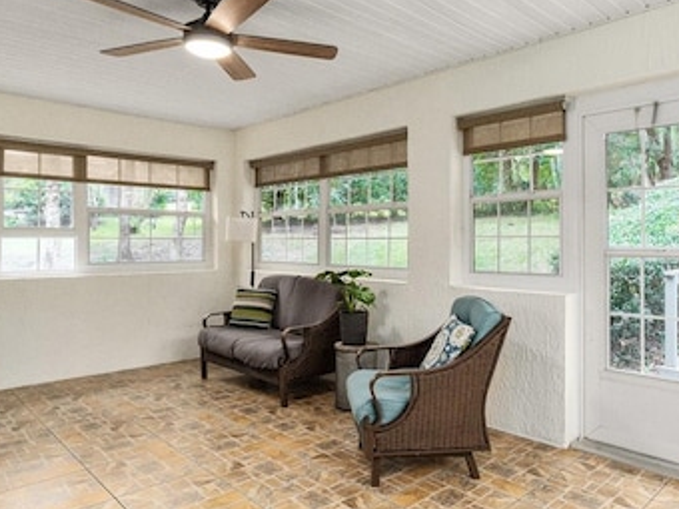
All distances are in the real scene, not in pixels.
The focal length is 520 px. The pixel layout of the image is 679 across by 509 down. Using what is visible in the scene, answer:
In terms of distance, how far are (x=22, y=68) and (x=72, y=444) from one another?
9.27 feet

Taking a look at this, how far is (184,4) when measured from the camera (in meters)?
2.95

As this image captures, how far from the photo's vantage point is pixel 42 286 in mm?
5191

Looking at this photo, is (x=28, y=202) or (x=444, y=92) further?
(x=28, y=202)

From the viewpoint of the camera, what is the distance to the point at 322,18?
312cm

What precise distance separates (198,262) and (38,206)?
170 centimetres

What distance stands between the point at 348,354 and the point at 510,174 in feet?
6.14

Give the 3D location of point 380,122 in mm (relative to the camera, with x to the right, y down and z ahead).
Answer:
(391, -1177, 4552)

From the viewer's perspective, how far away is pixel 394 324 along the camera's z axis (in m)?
4.49

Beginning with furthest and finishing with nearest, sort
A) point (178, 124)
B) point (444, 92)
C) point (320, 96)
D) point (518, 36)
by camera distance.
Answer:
point (178, 124) → point (320, 96) → point (444, 92) → point (518, 36)

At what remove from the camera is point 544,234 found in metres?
3.55

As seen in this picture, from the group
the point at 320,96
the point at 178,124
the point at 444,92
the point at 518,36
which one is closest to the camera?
the point at 518,36

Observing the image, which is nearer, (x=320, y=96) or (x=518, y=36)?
(x=518, y=36)

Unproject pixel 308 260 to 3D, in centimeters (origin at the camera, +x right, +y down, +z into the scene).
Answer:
(-30, 5, 573)

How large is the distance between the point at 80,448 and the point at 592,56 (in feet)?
13.6

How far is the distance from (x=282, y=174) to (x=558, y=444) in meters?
3.93

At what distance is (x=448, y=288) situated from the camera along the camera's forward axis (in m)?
3.98

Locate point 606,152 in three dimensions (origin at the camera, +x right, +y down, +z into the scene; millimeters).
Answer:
(1744, -664, 3184)

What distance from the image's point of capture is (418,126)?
4204mm

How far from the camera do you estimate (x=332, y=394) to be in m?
4.70

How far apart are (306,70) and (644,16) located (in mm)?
2399

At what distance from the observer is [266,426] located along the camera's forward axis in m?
3.87

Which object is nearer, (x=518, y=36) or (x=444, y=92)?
(x=518, y=36)
